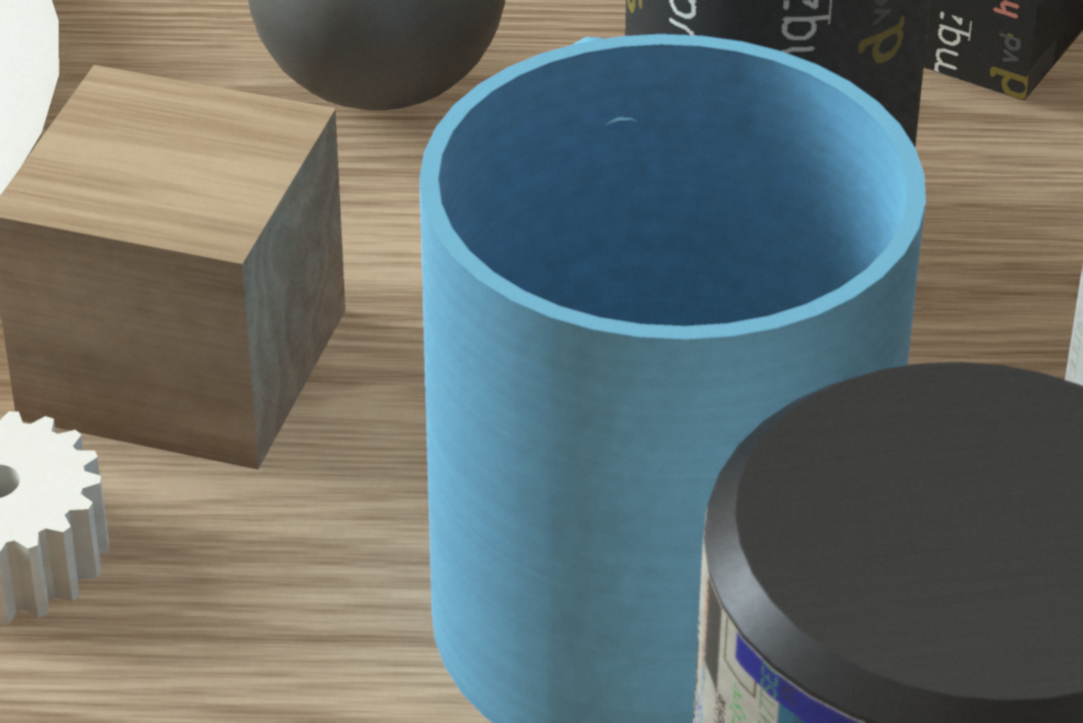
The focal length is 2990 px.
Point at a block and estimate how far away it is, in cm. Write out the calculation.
Pixel: (172, 264)
Opposite edges: (138, 444), (203, 84)
Span in the image = √((203 - 138)² + (444 - 84)²) = 366 px
Real span ≈ 7.1 cm
Depth = focal length · real span / span in the image = 2990 · 7.1 / 366 = 58.0 cm
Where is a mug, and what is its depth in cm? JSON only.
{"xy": [621, 410], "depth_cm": 46.1}
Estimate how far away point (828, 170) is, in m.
0.511
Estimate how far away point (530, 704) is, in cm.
51.2
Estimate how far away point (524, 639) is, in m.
0.503
